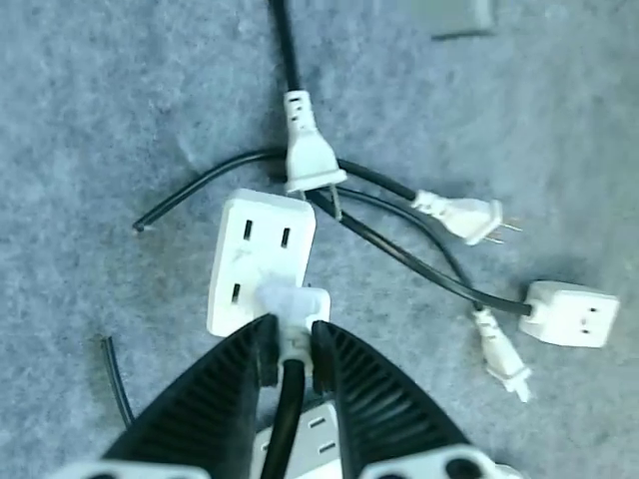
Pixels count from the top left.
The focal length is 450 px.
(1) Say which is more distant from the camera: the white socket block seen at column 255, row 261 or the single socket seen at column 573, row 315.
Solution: The single socket is the more distant one.
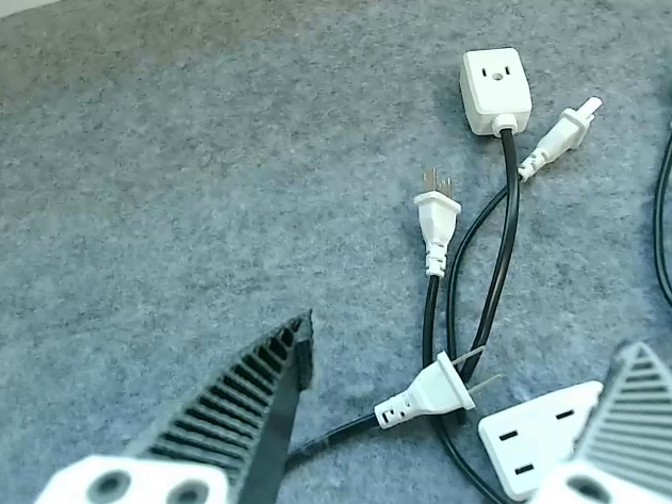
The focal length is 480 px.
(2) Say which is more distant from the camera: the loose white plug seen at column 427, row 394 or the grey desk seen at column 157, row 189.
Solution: The grey desk is the more distant one.
